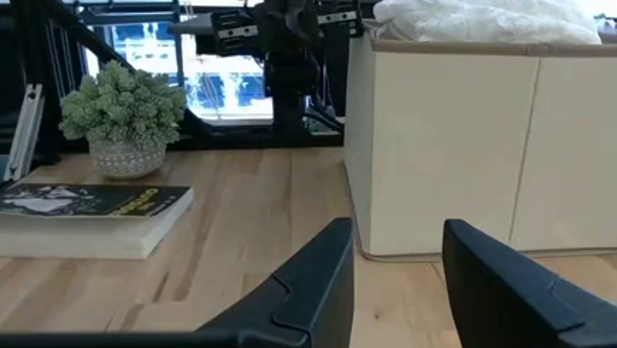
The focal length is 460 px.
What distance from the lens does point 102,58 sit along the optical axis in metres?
0.728

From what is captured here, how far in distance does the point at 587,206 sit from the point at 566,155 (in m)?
0.062

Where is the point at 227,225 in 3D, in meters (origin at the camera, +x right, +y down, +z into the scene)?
(-0.088, 0.057, 0.525)

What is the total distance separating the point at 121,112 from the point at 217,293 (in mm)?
303

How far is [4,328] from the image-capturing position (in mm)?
377

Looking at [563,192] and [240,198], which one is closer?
[563,192]

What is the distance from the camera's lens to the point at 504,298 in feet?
0.226

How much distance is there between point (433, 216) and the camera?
45.0cm

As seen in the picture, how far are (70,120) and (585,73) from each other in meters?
0.595

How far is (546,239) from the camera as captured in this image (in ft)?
1.485

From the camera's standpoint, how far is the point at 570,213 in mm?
443

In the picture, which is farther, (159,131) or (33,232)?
(159,131)

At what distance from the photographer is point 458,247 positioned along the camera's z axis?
0.292 ft

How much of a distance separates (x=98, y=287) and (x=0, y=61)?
119.90 inches

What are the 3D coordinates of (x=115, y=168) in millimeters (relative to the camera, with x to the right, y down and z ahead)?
(-253, -8, 636)

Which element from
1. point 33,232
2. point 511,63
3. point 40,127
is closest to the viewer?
point 511,63

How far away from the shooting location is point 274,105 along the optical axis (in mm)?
754

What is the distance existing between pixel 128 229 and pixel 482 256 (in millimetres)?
450

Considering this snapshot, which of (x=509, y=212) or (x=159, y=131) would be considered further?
(x=159, y=131)

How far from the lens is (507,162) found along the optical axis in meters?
0.434

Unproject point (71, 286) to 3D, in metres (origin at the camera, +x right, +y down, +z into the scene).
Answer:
(-0.206, 0.098, 0.427)

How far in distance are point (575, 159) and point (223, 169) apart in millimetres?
465

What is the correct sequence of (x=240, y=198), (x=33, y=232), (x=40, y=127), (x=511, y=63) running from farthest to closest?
(x=40, y=127) > (x=240, y=198) > (x=33, y=232) > (x=511, y=63)
